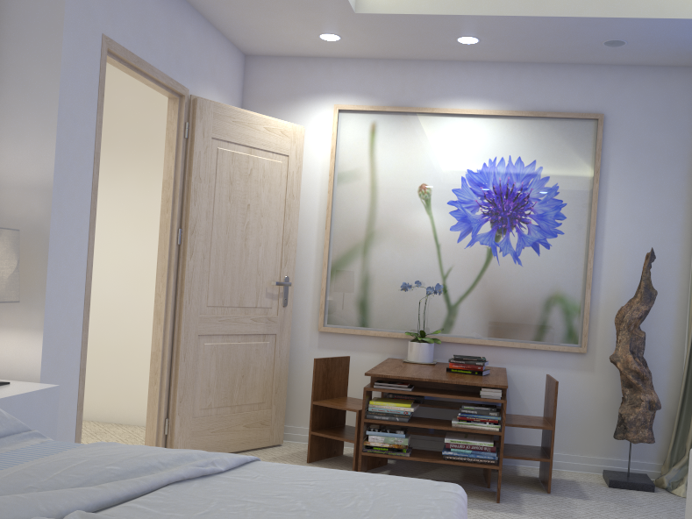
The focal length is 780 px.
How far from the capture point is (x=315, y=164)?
506cm

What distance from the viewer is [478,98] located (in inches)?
192

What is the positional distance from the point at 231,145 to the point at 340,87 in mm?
951

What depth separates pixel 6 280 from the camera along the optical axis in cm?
288

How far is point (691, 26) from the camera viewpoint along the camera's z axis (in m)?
3.97

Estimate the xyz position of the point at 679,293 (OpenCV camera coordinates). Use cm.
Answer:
(201, 20, 460)

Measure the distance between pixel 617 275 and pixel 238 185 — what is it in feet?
7.67

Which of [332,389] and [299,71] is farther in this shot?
[299,71]

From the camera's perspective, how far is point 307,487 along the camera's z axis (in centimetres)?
206

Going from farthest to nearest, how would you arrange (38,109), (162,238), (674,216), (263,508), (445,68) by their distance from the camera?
1. (445,68)
2. (674,216)
3. (162,238)
4. (38,109)
5. (263,508)

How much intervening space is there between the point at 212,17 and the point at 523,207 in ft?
7.04

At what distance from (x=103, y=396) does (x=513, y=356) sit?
108 inches

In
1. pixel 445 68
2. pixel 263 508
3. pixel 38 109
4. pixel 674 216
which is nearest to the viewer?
pixel 263 508

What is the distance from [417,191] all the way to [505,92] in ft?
2.69

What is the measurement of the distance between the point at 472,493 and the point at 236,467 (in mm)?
2129

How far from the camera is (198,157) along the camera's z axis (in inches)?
170

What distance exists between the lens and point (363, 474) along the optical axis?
2277 mm

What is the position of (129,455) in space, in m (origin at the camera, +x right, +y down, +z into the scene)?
(-0.59, 0.53, 2.12)

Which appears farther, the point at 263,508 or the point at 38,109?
the point at 38,109

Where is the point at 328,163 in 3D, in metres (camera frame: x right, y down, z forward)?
(-0.11, -0.62, 5.05)

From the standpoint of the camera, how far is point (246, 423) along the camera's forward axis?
15.2 feet

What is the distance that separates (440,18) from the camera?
4170 mm

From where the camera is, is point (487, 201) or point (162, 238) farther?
point (487, 201)
